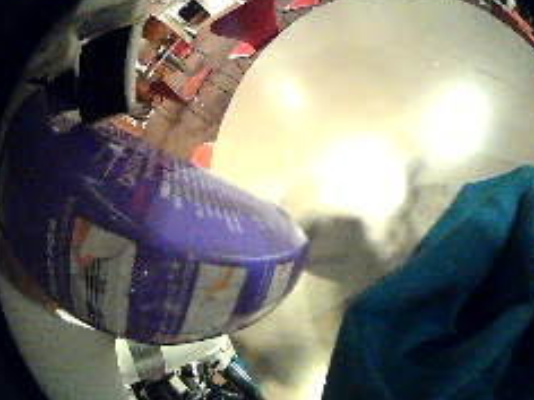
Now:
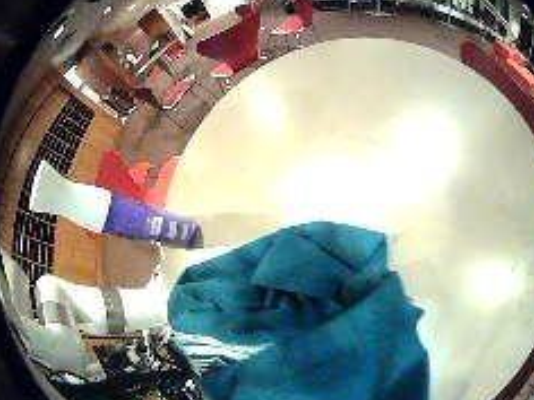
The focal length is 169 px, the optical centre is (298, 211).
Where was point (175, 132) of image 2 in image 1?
[200, 125]
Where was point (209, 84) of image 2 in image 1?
[227, 69]
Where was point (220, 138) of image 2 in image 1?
[288, 75]
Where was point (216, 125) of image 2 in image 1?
[274, 65]
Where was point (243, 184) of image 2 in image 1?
[358, 121]
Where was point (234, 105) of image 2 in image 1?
[293, 43]
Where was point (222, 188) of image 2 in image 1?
[318, 133]
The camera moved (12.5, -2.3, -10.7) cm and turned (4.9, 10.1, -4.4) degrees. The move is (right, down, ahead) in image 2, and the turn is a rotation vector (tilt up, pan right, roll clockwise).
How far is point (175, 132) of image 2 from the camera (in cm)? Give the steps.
In image 1: (200, 125)
Lens distortion: too large to triangulate
Estimated depth ≈ 163.9 cm
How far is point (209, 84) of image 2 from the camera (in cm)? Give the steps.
In image 1: (227, 69)
Lens distortion: too large to triangulate
Estimated depth ≈ 180.3 cm
